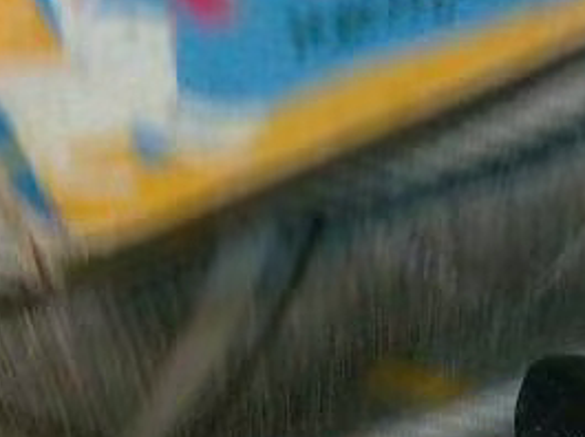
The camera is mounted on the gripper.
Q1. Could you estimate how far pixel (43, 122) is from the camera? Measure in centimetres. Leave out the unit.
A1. 13.8

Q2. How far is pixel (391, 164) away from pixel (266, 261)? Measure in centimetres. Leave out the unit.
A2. 2.6

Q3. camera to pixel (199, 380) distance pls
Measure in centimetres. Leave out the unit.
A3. 14.3

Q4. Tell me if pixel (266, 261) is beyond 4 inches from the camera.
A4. yes

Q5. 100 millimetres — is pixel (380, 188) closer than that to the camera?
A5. no

